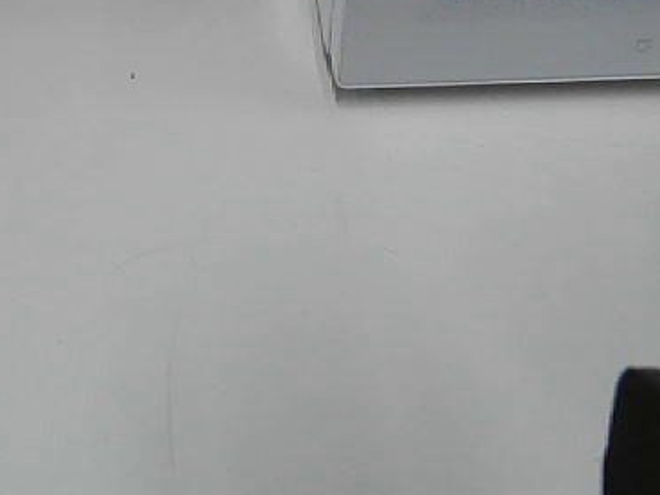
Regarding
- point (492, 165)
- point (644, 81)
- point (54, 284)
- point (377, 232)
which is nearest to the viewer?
point (54, 284)

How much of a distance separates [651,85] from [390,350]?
0.269 meters

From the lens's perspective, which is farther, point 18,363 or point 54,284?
point 54,284

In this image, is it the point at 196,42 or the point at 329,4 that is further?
the point at 196,42

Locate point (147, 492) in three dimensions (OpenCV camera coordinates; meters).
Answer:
(-0.078, 0.105, 0.374)

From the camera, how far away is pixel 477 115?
1.801 ft

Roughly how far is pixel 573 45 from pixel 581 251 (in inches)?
5.07

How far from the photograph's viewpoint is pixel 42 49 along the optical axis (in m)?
0.567

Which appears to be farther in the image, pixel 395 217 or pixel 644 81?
pixel 644 81

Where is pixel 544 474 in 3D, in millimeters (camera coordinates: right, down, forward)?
(94, 100, 395)

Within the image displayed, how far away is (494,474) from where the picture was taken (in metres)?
0.393

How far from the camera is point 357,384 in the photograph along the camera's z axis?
0.417 metres

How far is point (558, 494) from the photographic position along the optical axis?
38.9 centimetres

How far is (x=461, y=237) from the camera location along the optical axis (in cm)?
48.3

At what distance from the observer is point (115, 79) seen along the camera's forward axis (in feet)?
1.813

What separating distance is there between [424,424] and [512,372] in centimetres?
5.3

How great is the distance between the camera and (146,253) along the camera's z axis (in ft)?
1.512

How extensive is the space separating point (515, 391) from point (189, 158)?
0.225m

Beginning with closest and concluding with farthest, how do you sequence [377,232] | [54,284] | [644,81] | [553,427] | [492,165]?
[553,427]
[54,284]
[377,232]
[492,165]
[644,81]

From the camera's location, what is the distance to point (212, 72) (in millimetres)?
562

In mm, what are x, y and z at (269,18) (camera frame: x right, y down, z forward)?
(-41, -154, 602)

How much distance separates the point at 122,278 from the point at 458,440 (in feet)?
0.607

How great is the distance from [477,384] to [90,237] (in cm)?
21.4
